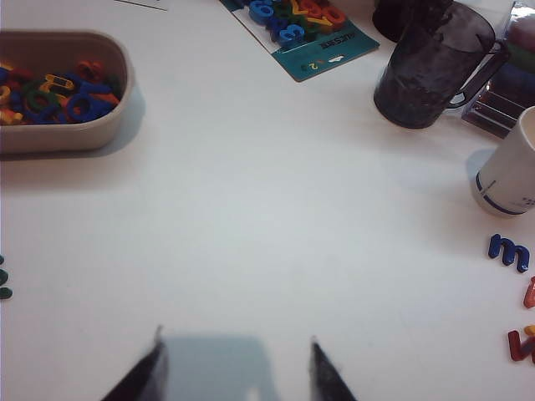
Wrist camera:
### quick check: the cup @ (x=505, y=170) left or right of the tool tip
Right!

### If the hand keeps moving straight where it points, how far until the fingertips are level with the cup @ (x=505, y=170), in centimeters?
Estimated 23.0 centimeters.

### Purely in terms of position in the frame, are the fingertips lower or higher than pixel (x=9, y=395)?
The fingertips are higher in the frame.

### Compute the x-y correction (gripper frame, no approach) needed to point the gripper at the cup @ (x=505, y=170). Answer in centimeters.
Move 20.1 centimeters right and 6.6 centimeters down.

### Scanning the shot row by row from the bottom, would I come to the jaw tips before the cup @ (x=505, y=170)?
Yes.

